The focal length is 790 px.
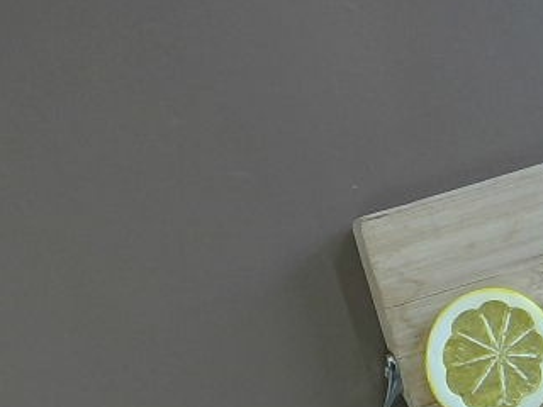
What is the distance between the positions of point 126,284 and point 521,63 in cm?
20.7

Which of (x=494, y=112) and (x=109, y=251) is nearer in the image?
(x=109, y=251)

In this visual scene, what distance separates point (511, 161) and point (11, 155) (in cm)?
22.6

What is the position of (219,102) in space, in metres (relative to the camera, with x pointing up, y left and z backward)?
(0.045, 0.023, -0.357)

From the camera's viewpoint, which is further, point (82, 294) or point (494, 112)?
point (494, 112)

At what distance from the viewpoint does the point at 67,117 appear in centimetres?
35.0

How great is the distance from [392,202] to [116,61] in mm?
139

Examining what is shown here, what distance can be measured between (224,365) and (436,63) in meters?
0.168

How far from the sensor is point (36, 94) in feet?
1.147

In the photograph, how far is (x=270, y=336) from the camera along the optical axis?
0.350m

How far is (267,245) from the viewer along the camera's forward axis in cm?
35.4

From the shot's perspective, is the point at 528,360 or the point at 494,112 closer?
the point at 528,360

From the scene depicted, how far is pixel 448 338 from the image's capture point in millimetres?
335

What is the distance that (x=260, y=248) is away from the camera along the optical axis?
353mm

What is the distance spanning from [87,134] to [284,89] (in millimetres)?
91

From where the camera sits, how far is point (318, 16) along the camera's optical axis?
36.5cm

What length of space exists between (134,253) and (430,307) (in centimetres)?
13.1

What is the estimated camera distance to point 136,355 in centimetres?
34.4

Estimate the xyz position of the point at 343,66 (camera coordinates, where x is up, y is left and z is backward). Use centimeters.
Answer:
(6.2, -3.3, -36.4)

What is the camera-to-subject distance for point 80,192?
0.348 m

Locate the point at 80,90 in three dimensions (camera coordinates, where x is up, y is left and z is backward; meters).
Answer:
(0.050, 0.085, -0.352)
